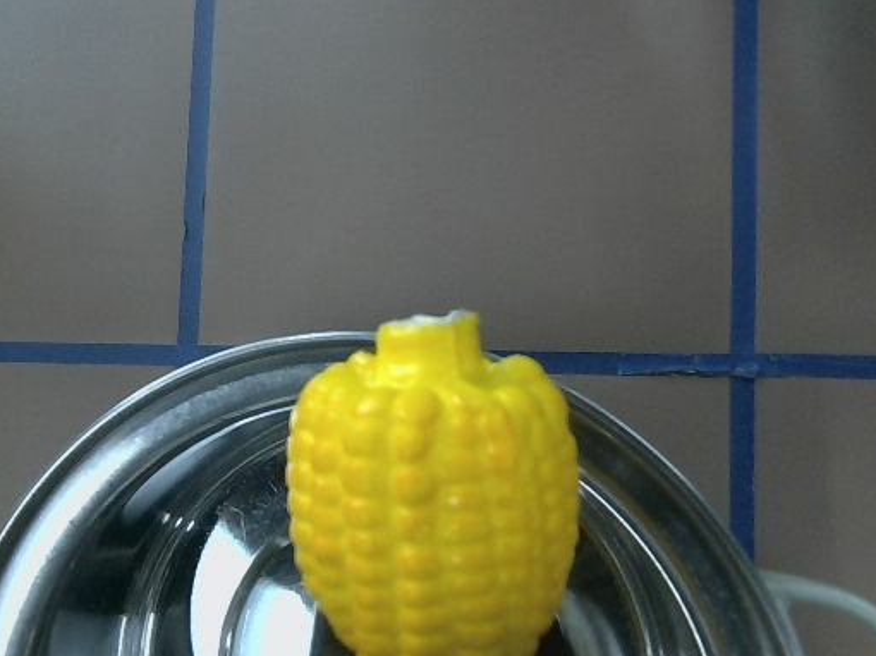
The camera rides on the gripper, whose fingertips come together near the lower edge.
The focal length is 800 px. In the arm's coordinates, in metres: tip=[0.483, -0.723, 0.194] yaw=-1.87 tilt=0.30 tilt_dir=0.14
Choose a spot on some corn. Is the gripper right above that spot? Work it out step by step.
Corn: at (431, 474)
Spot straight below the gripper: (432, 643)
Gap right in the image ≈ 0.004 m
Gap up in the image ≈ 0.032 m
Image right, in the arm's axes = (cos(yaw), sin(yaw)) = (cos(-1.87), sin(-1.87)) = (-0.295, -0.956)
Image up, in the arm's axes = (-sin(yaw), cos(yaw)) = (0.956, -0.295)
Move = gap right × image right + gap up × image up = 0.004 × (-0.295, -0.956) + 0.032 × (0.956, -0.295) = (0.029, -0.013) m
Goal = tip + move = (0.483, -0.723) + (0.029, -0.013) = (0.512, -0.736) m
Distance to move = √(0.029² + (-0.013)²) = 0.032 m
Lined up (within 0.02 m)? 0.032 ≥ 0.02, so no
